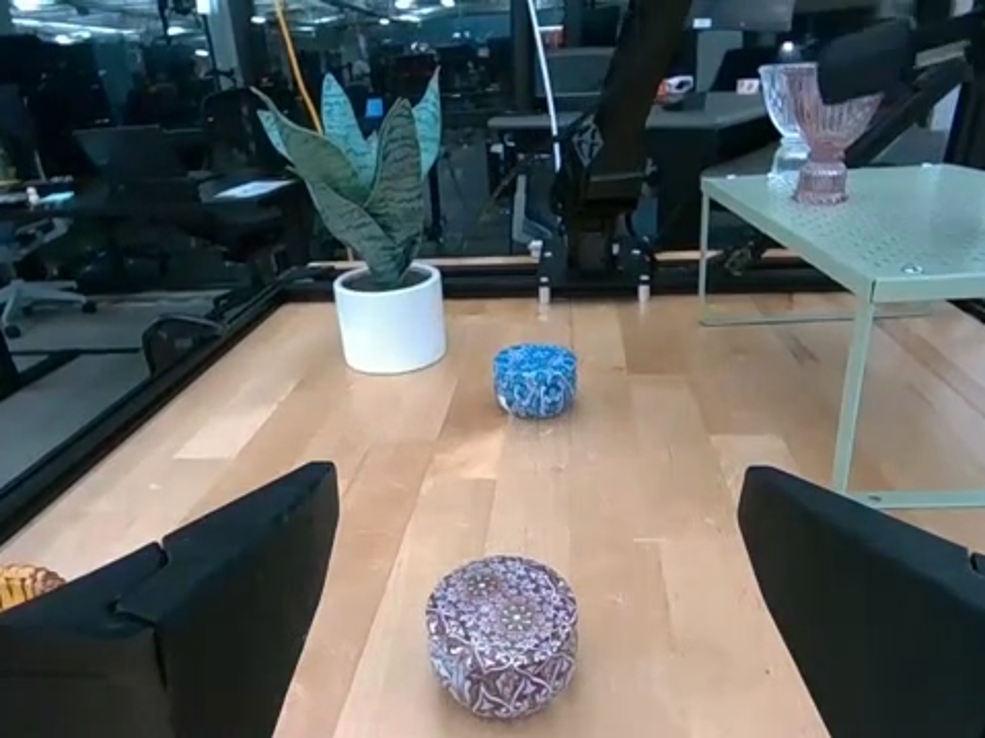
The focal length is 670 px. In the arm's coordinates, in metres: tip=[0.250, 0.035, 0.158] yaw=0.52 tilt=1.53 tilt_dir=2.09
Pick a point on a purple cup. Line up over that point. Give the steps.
Purple cup: pixel (504, 636)
Where the gripper would land: below the image
Gap right in the image ~ -0.005 m
Gap up in the image ~ 0.110 m
Image right, in the arm's axes = (cos(yaw), sin(yaw)) = (cos(0.52), sin(0.52)) = (0.868, 0.497)
Image up, in the arm's axes = (-sin(yaw), cos(yaw)) = (-0.497, 0.868)
Move = gap right * image right + gap up * image up = -0.005 * (0.868, 0.497) + 0.110 * (-0.497, 0.868) = (-0.059, 0.093) m
Goal = tip + move = (0.250, 0.035) + (-0.059, 0.093) = (0.191, 0.128) m
Distance to move = sqrt((-0.059)**2 + 0.093**2) = 0.110 m
Already lined up (within 0.02 m)? 0.110 >= 0.02, so no
